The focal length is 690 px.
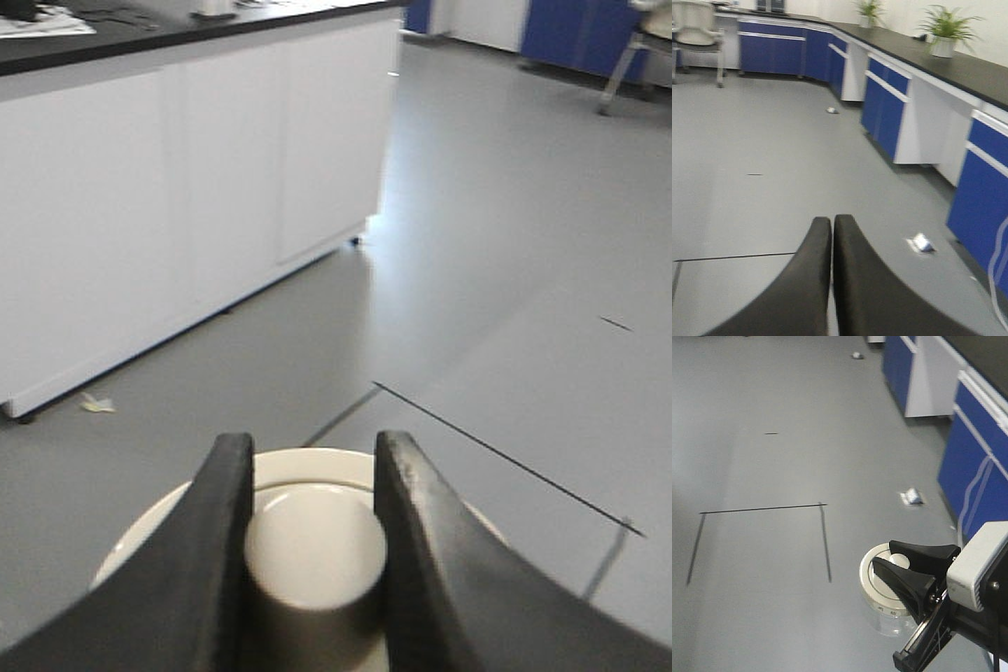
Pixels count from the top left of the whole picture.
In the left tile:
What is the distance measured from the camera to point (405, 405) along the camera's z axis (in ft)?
5.596

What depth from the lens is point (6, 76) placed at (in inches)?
45.69

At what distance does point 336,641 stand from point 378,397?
1.632 metres

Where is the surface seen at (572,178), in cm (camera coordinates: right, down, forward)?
(103.2, -69.3, 307.3)

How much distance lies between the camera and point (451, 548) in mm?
84

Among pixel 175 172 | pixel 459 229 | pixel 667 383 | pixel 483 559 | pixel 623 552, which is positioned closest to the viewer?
pixel 483 559

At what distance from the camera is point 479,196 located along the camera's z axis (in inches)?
111.08

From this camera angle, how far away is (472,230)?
255.8 cm

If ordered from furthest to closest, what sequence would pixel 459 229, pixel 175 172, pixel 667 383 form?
pixel 459 229, pixel 667 383, pixel 175 172

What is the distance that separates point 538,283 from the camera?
2.270 meters

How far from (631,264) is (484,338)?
0.781m

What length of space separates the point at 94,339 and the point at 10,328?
221mm

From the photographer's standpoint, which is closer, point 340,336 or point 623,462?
point 623,462

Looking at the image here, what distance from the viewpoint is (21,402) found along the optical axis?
150.6cm

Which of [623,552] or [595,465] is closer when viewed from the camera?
[623,552]

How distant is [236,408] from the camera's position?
164.0 centimetres

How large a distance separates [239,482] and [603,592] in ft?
4.593

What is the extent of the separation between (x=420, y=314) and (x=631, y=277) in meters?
0.797

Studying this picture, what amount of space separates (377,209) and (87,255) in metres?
1.163

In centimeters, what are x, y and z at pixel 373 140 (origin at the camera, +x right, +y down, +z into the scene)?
(11.6, -61.3, 215.6)

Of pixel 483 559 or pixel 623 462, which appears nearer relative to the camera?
pixel 483 559

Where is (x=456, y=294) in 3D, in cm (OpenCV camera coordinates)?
(37.6, -13.0, 217.0)

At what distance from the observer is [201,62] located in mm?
1473
